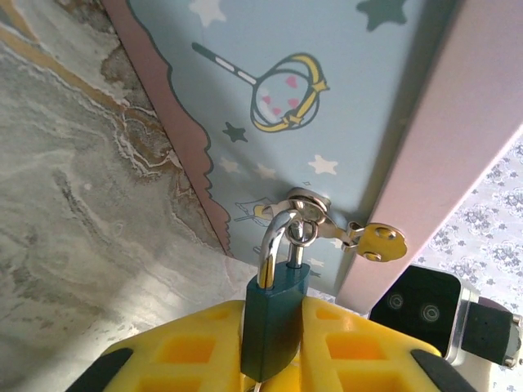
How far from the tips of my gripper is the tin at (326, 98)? 6.4 cm.
